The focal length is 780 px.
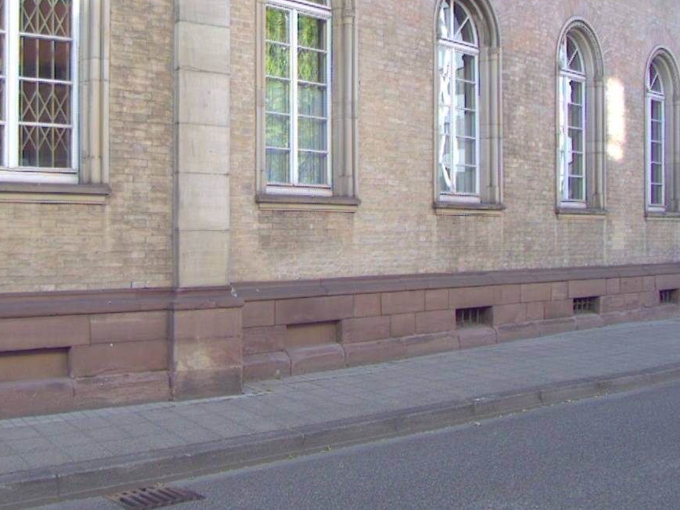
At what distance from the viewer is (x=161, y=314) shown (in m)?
6.69

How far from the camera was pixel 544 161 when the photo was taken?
12.2 m

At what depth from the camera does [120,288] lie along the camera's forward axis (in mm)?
6456

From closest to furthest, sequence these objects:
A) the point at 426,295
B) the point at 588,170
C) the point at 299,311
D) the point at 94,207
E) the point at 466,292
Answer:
the point at 94,207 < the point at 299,311 < the point at 426,295 < the point at 466,292 < the point at 588,170

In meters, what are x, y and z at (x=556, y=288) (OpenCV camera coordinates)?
(3.09, 0.45, 12.35)

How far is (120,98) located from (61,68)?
0.64 metres

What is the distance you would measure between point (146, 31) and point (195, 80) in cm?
61

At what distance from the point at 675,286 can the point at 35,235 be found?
41.9 ft

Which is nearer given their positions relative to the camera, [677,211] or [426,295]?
[426,295]

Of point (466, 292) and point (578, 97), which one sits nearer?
point (466, 292)

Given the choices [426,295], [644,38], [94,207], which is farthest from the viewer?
[644,38]

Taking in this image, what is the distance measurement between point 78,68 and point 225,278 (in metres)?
2.35

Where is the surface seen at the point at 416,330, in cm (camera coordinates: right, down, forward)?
(87, 87, 981)

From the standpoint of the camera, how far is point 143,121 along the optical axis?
21.7ft

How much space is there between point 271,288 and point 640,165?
9.53 meters

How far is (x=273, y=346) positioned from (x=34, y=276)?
278cm

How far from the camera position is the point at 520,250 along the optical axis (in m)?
11.7

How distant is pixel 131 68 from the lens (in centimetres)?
649

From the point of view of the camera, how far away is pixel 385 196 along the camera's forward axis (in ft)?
31.0

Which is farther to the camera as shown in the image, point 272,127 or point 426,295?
point 426,295

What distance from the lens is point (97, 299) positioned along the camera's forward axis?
6288 mm

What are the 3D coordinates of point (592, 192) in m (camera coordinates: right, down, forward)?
(3.92, -0.97, 13.41)

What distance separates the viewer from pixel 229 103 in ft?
25.0
